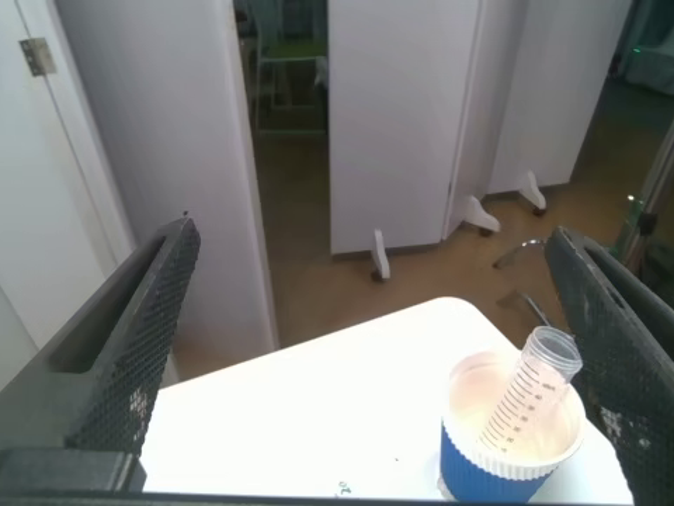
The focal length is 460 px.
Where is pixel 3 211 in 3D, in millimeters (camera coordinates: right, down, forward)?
(-593, -74, 800)

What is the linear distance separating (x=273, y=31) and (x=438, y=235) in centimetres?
170.9

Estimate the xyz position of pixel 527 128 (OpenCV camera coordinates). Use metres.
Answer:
(0.733, -0.479, 1.759)

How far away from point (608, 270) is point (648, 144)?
2865mm

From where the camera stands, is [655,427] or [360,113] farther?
[360,113]

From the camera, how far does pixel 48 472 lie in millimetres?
60

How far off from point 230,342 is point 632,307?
1240mm

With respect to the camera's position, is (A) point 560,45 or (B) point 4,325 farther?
(A) point 560,45

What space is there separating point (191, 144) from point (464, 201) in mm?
1074

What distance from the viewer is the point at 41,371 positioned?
0.075 meters

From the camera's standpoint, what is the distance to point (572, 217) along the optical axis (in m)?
1.857

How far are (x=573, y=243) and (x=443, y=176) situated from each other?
4.618 ft

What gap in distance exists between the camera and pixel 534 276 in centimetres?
155.9

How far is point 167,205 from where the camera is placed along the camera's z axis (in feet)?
3.380

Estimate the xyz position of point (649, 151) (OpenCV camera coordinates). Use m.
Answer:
(1.618, -0.527, 2.354)

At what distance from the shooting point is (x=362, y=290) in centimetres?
150.9

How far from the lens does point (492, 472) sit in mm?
240

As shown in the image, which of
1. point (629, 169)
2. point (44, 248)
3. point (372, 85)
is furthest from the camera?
point (629, 169)

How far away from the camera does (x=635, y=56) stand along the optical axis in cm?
321.7

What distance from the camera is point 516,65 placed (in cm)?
158.4

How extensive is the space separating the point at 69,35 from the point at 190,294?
63.3 cm

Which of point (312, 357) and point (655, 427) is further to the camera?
point (312, 357)

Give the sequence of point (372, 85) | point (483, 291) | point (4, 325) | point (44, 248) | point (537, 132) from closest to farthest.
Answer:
point (44, 248), point (4, 325), point (372, 85), point (483, 291), point (537, 132)
